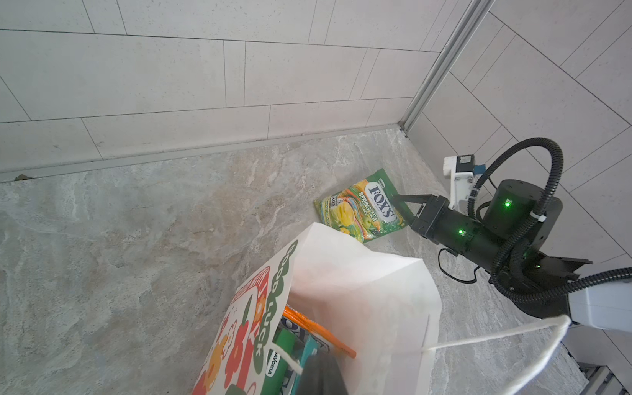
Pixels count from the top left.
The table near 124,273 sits 0.386 meters from the camera.
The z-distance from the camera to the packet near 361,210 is 0.524 meters.
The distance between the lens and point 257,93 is 0.555 meters.
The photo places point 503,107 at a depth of 0.614 meters.
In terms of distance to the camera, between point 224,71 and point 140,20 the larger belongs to point 224,71.
